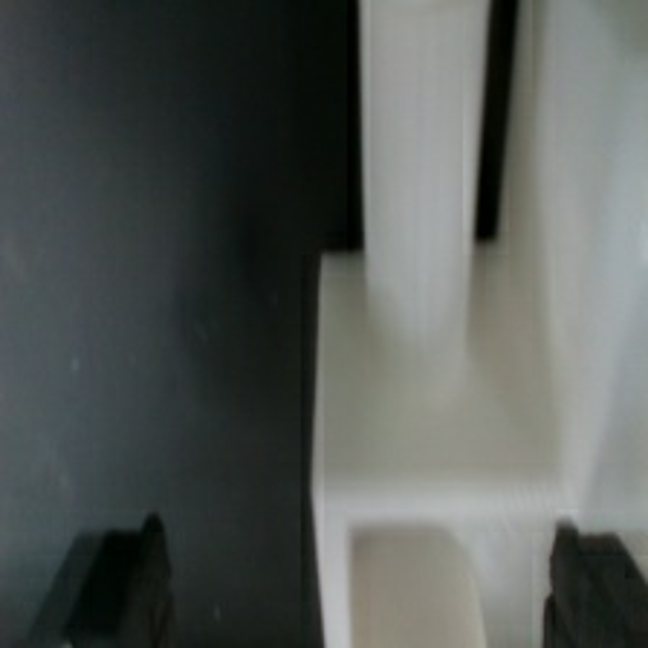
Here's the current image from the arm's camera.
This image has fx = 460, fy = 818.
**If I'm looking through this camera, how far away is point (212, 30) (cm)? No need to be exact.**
7cm.

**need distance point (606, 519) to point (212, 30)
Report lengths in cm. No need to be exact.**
10cm.

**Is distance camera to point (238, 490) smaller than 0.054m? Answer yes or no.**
No.

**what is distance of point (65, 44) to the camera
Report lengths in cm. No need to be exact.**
7cm.

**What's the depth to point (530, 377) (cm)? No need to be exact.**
7cm.

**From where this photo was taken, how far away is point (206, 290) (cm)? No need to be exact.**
8cm.

